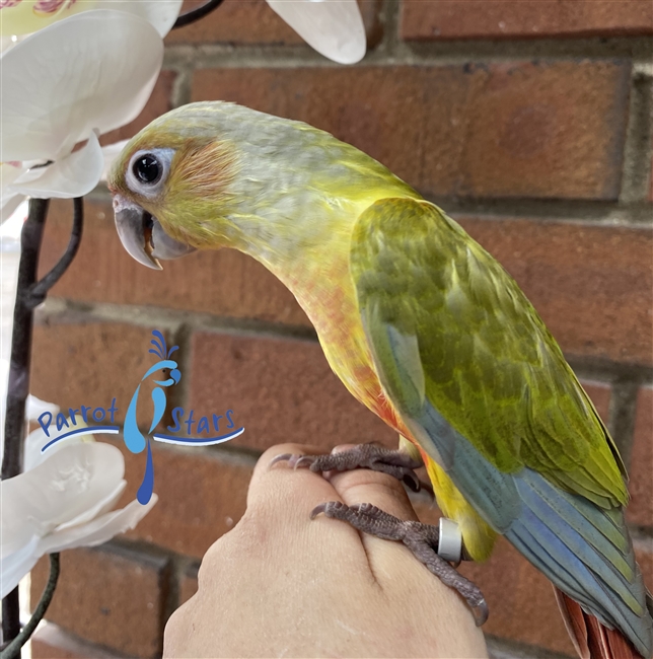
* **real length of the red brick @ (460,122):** 20.0 cm
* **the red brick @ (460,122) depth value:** 35.8 cm
